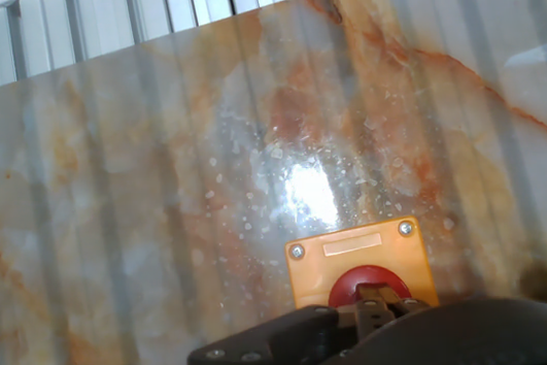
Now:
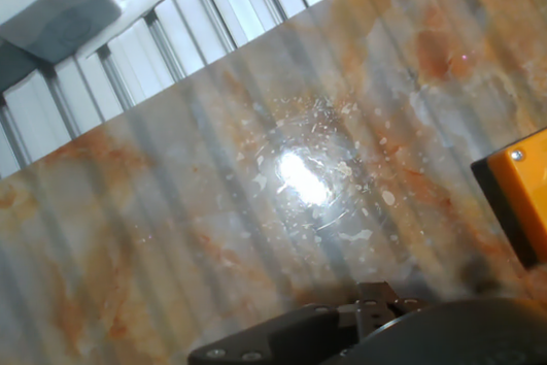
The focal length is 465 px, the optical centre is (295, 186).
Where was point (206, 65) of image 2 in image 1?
[52, 69]
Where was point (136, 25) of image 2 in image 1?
out of view
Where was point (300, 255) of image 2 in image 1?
[87, 296]
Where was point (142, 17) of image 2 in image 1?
[4, 6]
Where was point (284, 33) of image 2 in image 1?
[140, 54]
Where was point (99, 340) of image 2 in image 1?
out of view
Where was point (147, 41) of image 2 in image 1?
[2, 32]
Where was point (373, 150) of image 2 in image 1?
[196, 201]
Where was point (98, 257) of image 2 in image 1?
out of view
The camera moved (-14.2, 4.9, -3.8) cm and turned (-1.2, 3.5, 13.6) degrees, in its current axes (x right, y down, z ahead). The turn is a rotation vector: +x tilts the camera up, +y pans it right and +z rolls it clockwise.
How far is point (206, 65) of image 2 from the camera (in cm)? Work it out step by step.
Match in image 1: (52, 69)
Lens distortion: small
Corrected for the turn = (52, 69) rotated by (1.2, -3.5, -13.6) degrees = (-9, 121)
Shift in x = -9 − 206 = -215 px
Pixels from centre = -9 − 295 = -304 px
Depth = (focal length × move right − pixels from centre × move ahead) / shift = (465 × (-14.2) − (-304) × (-3.8)) / (-215) = (-6603 − 1155.2) / (-215) = -7758.2 / (-215) = 36.1 cm
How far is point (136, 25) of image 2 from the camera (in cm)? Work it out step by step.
Match in image 1: out of view, so can't triangulate
Depth by eye ≈ 36.9 cm
